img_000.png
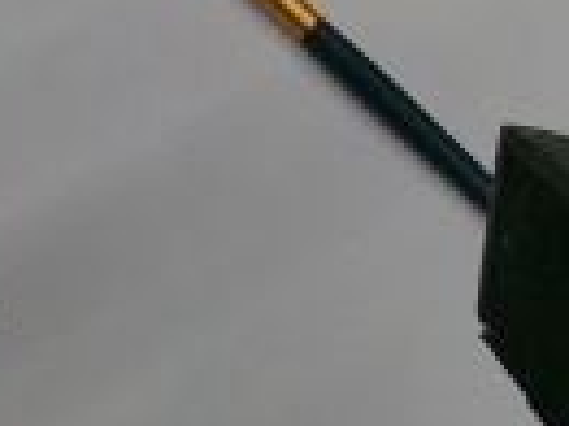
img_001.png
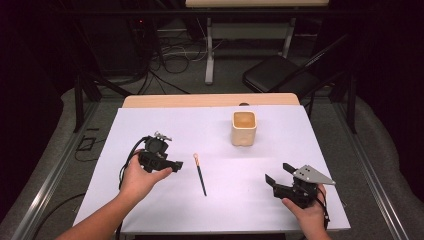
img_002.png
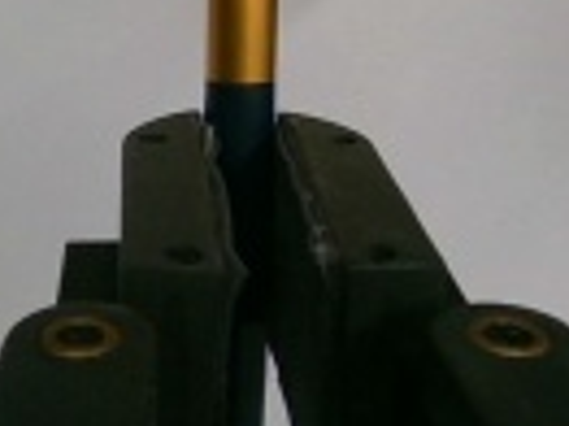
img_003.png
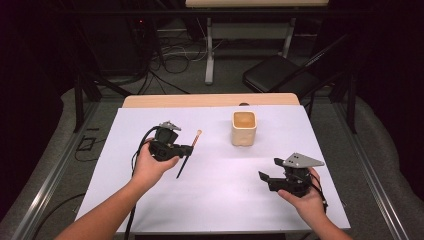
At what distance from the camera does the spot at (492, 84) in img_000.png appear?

Roughly 0.232 m.

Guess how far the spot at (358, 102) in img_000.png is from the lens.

It's about 0.224 m away.

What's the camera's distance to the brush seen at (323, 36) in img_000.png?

Roughly 0.220 m.

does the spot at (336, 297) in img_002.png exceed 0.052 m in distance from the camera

Yes

